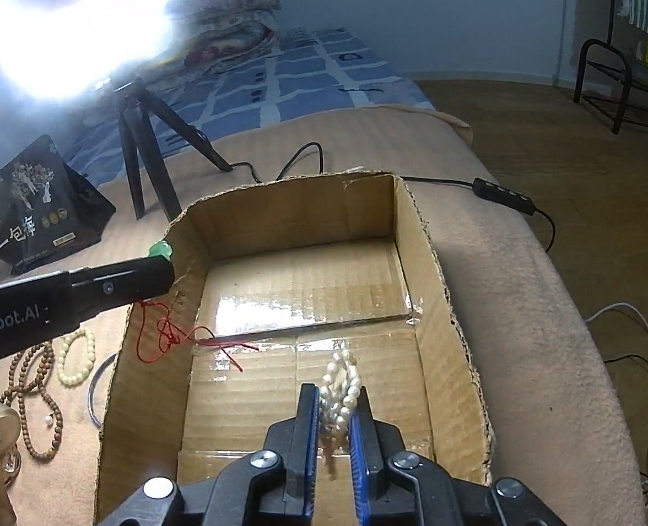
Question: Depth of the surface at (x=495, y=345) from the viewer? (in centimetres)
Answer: 20.1 centimetres

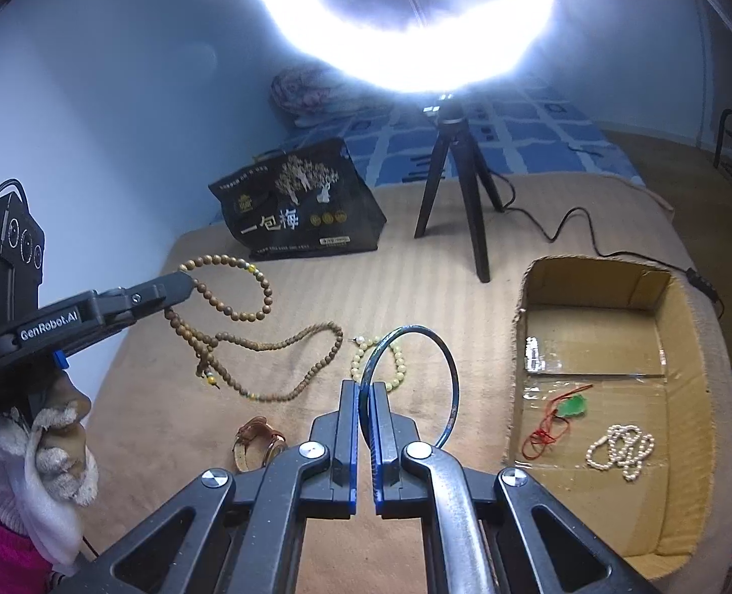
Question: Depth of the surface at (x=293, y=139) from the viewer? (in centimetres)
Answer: 99.8 centimetres

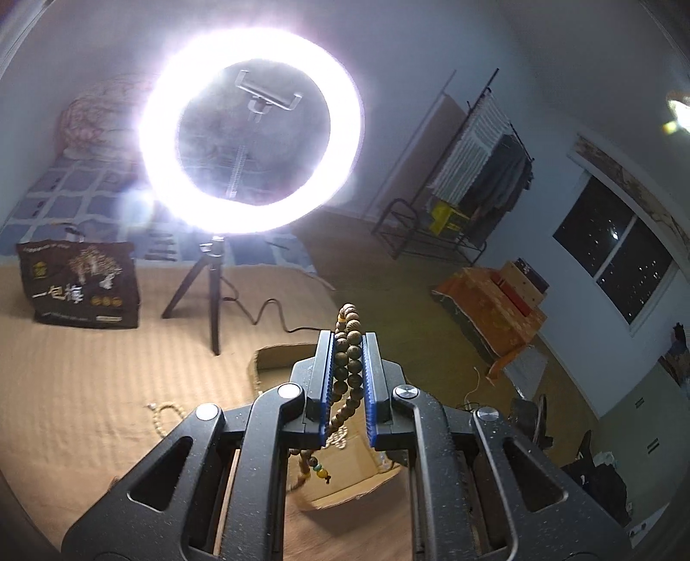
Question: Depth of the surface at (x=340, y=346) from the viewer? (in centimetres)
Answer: 11.4 centimetres

